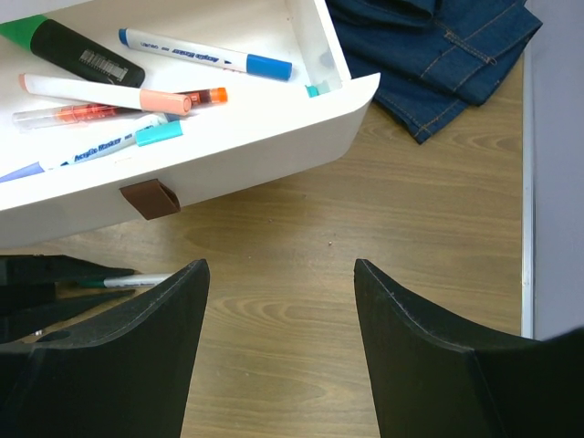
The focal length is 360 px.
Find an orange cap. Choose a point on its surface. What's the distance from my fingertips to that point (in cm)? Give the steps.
Where the fingertips would meet: at (279, 268), depth ≈ 14.9 cm
Orange cap: at (152, 100), depth ≈ 22.5 cm
Forward = object depth − fingertip depth = 22.5 − 14.9 = 7.6 cm
Right of the fingertips ≈ -8.3 cm
Down from the fingertips ≈ -9.6 cm
Straight-line distance = √(forward² + right² + down²) = √(7.6² + (-8.3)² + (-9.6)²) = 14.8 cm
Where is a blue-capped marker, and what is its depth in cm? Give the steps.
Position in the image: (254, 64)
Edge pixels: (119, 35), (291, 72)
Size in the image = √((291 − 119)² + (72 − 35)²) = 176 px
Physical size ≈ 12.3 cm
Depth = focal length × physical size ÷ size in the image = 360 × 12.3 ÷ 176 = 25.2 cm
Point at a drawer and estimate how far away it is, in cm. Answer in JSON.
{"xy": [272, 132], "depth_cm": 17.7}
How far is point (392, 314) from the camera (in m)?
0.092
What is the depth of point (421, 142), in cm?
40.7
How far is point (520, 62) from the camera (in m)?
0.436
